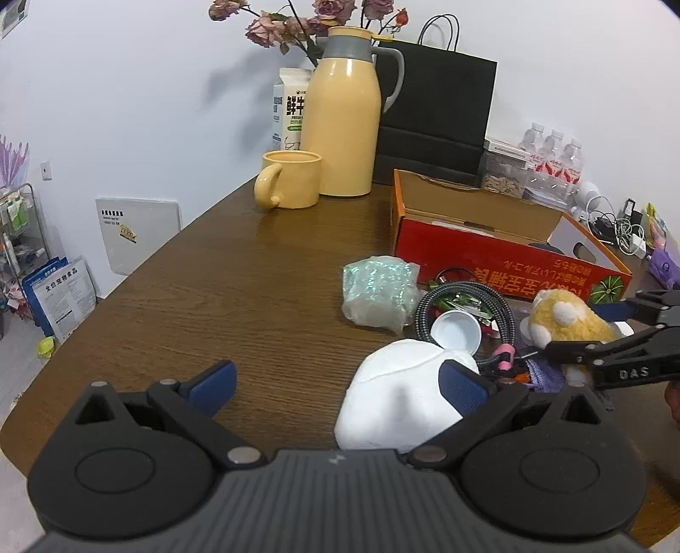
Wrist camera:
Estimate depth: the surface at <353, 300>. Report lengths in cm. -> about 24.6 cm
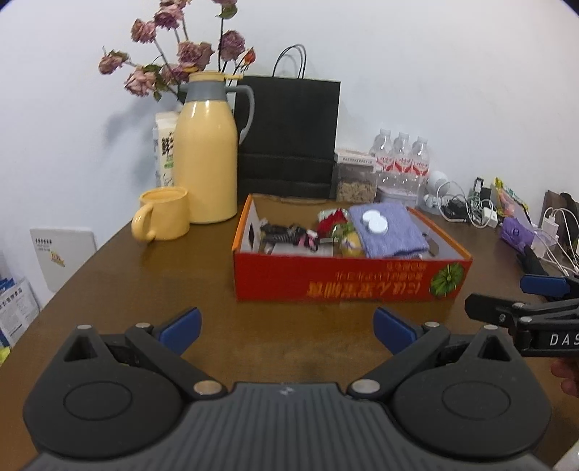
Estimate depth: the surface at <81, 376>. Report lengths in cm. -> about 5.0 cm
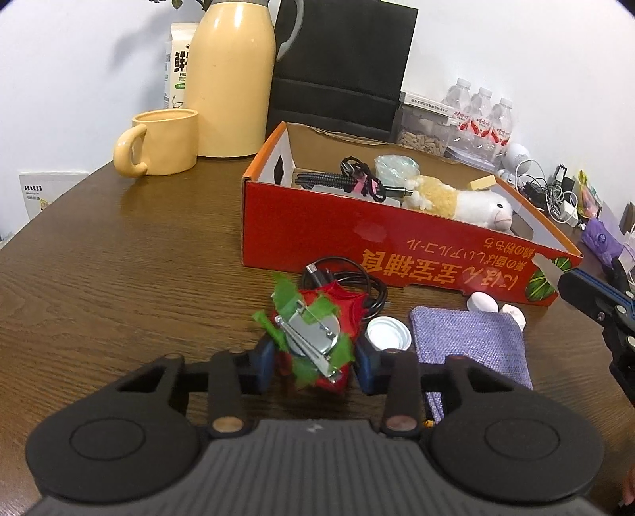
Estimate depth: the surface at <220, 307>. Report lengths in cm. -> about 19.0 cm
